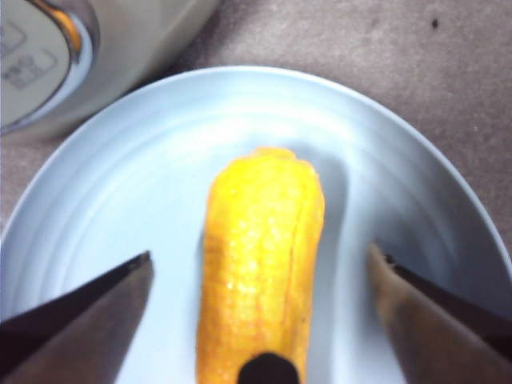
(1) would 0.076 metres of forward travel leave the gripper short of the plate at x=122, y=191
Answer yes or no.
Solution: No
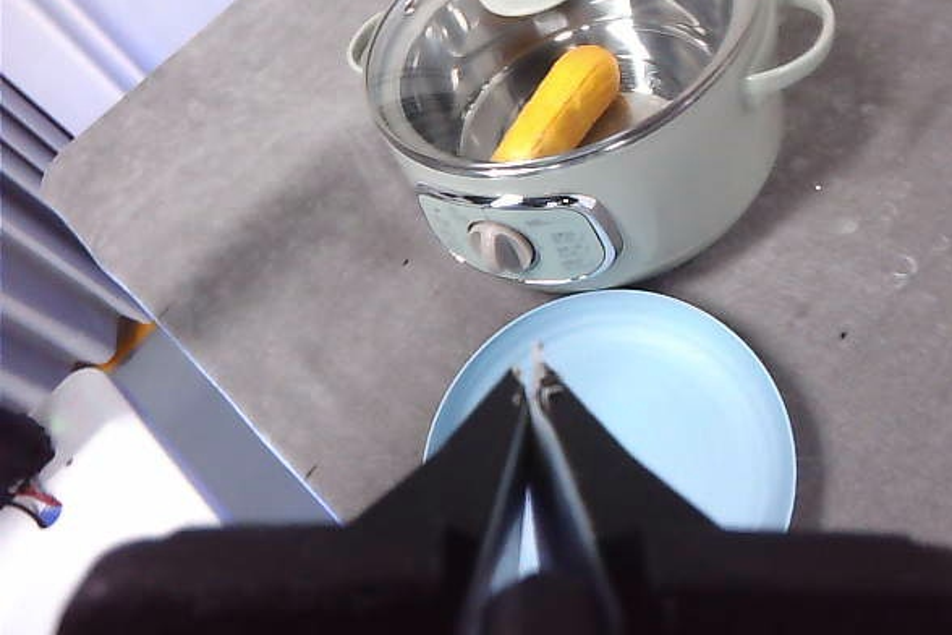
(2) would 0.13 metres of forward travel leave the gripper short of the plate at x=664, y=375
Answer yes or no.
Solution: Yes
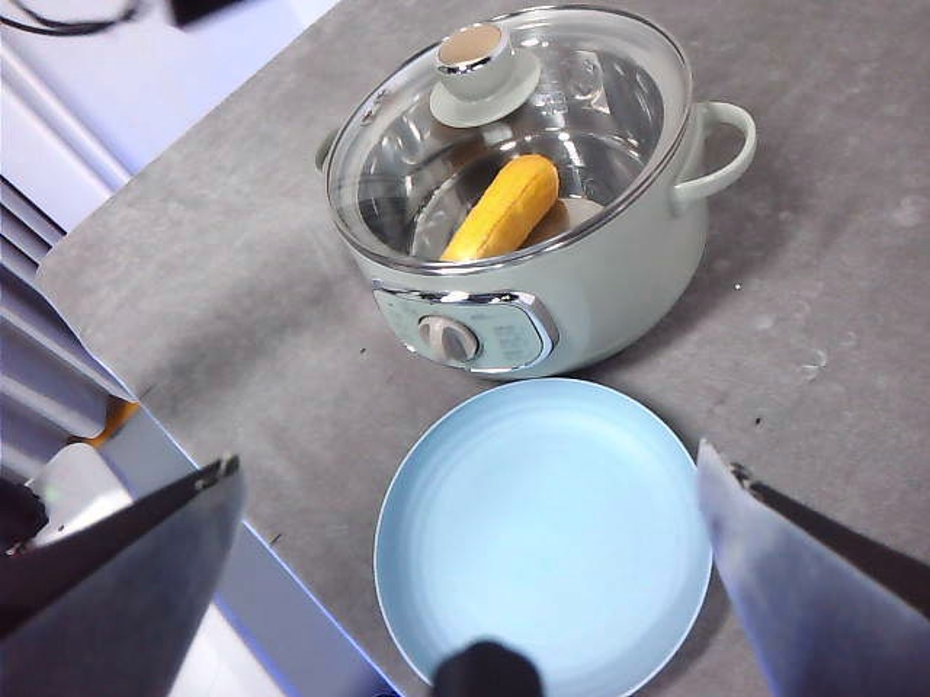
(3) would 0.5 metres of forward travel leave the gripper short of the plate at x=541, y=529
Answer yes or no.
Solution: No
